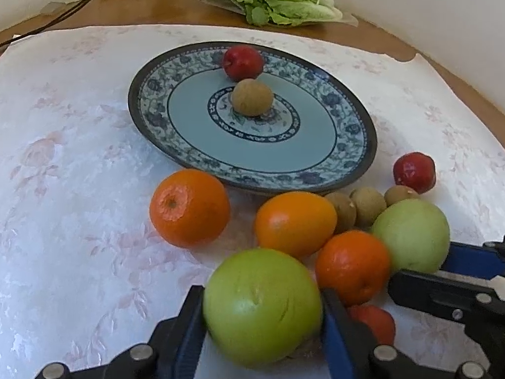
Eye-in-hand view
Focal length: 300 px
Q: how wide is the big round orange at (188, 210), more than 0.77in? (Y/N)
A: Y
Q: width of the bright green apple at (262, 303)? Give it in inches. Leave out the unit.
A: 1.6
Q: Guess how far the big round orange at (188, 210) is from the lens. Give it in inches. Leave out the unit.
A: 4.7
